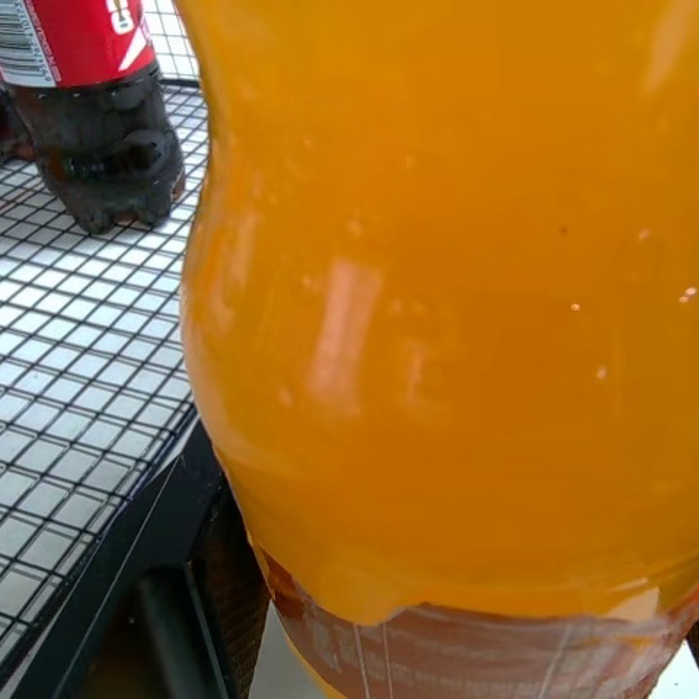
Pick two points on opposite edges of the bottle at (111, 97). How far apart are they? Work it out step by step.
Physical size ~ 5.5 cm
Edges: (25, 121), (159, 85)
Size in pixels = sqrt((159 - 25)**2 + (121 - 85)**2) = 139 px
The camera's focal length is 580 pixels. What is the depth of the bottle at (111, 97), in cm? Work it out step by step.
Depth = focal length * physical size / size in pixels = 580 * 5.5 / 139 = 22.9 cm
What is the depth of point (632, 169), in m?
0.045
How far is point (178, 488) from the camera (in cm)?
6.5
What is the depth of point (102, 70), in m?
0.220
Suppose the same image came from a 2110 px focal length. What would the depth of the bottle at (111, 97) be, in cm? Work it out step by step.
Depth = focal length * physical size / size in pixels = 2110 * 5.5 / 139 = 83.5 cm
